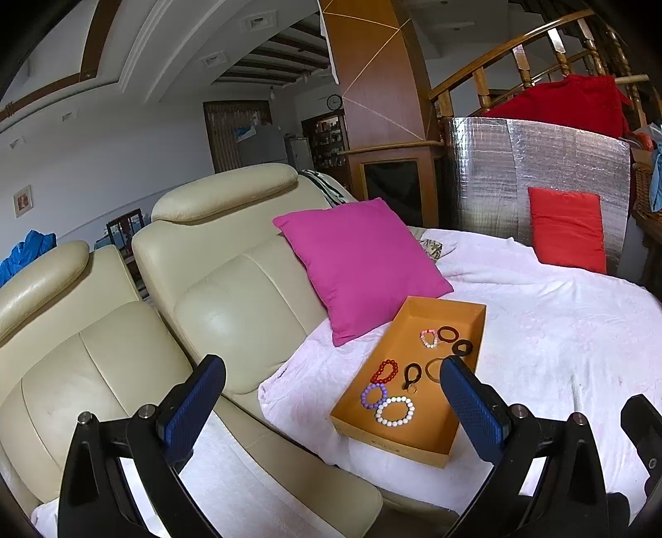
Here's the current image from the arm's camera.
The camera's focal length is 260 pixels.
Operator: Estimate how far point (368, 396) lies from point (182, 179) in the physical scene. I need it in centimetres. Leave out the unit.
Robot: 411.4
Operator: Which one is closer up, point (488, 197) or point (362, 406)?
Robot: point (362, 406)
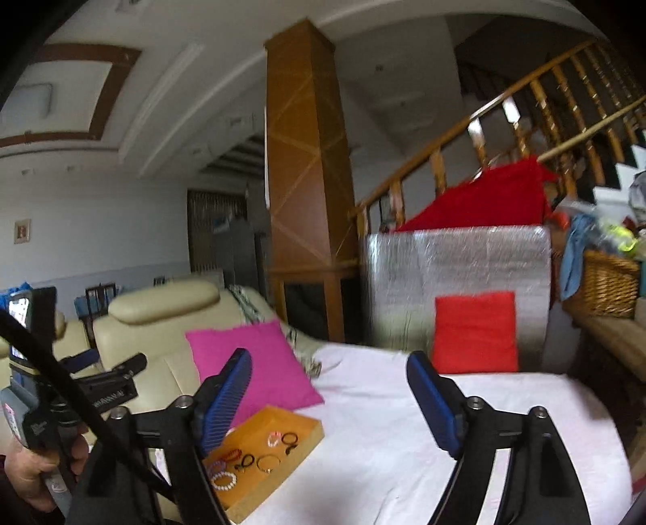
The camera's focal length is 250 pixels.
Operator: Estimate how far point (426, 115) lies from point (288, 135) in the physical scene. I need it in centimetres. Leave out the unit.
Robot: 295.6
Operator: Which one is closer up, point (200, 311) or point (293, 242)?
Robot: point (200, 311)
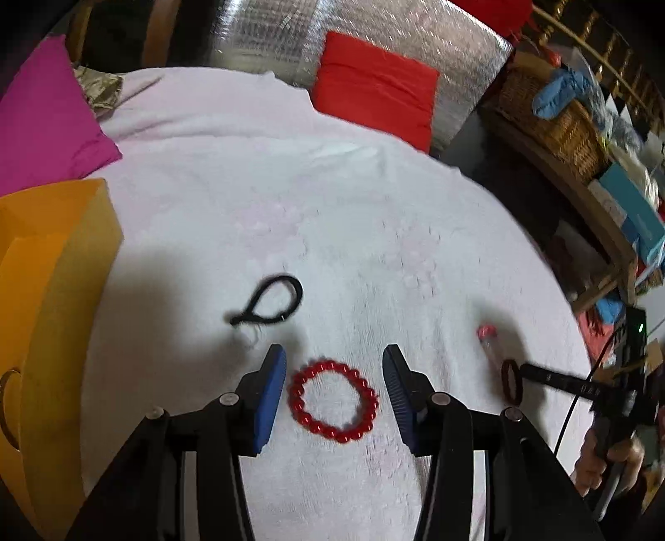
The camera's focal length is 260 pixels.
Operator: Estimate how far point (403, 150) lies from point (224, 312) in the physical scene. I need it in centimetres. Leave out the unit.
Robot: 53.5
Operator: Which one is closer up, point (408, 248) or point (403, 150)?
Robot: point (408, 248)
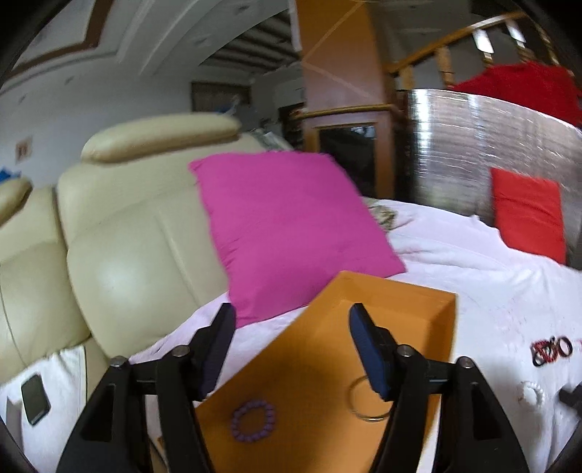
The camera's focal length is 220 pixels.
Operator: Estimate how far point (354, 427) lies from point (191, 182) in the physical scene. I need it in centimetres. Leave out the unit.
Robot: 57.1
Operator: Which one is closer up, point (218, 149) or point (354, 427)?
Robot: point (354, 427)
